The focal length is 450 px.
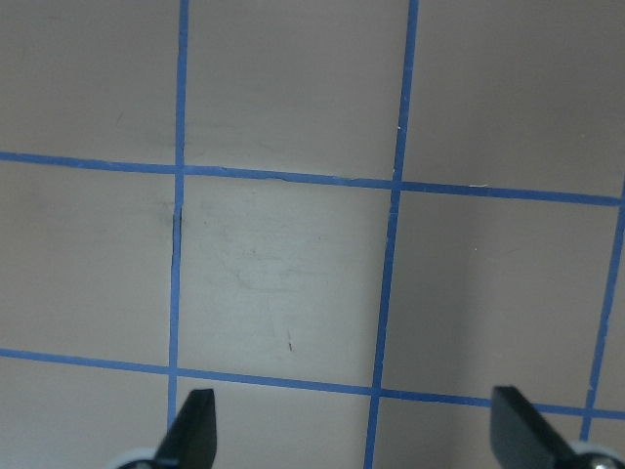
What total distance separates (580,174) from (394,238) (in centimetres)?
20.6

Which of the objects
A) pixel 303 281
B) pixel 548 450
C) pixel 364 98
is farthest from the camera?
pixel 303 281

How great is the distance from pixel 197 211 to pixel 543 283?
39.1cm

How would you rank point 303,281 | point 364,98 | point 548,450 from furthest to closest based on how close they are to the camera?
point 303,281 > point 364,98 > point 548,450

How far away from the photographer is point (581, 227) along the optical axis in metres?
0.483

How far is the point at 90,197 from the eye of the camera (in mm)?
516

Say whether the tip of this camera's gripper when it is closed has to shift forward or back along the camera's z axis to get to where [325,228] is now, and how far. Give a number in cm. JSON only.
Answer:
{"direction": "forward", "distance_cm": 34.2}

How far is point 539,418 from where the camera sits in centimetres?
12.3

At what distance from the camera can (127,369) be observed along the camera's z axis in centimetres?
54.1

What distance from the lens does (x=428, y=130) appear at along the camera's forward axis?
1.577 feet

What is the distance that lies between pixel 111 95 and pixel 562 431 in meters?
0.633

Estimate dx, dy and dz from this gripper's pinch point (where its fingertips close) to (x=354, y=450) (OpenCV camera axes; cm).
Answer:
(3.2, 19.9, 37.5)

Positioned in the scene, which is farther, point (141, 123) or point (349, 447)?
point (349, 447)

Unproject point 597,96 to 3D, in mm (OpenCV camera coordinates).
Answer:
(290, -142, 465)

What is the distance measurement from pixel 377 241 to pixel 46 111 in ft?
1.308

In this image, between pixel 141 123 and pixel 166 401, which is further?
pixel 166 401

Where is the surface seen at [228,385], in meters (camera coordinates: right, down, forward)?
(-0.105, 0.180, 0.535)

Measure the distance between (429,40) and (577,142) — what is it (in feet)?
0.618

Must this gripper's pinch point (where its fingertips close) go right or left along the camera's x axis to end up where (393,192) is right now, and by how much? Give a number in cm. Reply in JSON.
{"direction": "right", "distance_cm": 7.1}

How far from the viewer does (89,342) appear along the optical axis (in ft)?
1.770

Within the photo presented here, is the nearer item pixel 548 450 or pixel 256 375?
pixel 548 450

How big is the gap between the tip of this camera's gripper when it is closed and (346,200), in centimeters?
35.0

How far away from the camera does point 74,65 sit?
19.55 inches

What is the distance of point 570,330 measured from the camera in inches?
19.64

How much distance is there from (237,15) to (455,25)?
0.228 meters

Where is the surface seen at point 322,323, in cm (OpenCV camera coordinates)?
(0.7, 10.3, 51.7)

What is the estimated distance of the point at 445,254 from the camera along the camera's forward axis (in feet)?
1.631
